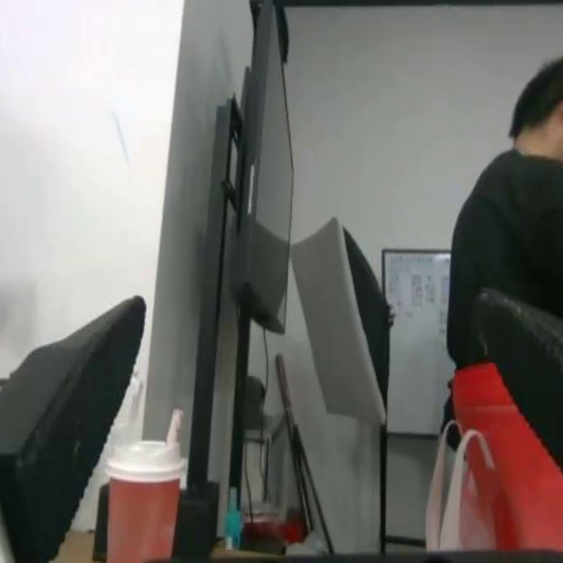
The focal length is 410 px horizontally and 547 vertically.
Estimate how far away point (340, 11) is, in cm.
352.5
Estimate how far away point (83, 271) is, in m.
0.924
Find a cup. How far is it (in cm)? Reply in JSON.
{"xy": [142, 505], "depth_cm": 43.0}
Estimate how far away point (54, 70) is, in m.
1.011
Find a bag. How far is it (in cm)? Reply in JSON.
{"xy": [517, 462], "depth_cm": 29.7}
